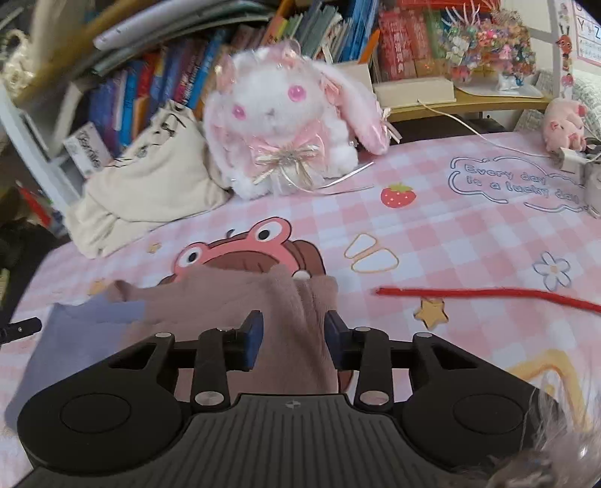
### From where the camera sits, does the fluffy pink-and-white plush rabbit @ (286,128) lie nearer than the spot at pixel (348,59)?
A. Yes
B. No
A

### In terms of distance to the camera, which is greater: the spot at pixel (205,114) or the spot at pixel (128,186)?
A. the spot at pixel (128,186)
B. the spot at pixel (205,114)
A

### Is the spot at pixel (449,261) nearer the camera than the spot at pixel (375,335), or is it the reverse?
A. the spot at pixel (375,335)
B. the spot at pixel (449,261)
A

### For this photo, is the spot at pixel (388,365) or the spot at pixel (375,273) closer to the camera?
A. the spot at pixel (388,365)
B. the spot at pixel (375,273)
A

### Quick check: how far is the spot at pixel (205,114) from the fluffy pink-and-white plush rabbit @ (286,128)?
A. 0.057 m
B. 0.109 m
B

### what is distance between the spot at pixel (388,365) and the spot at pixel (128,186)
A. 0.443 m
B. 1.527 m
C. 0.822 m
A

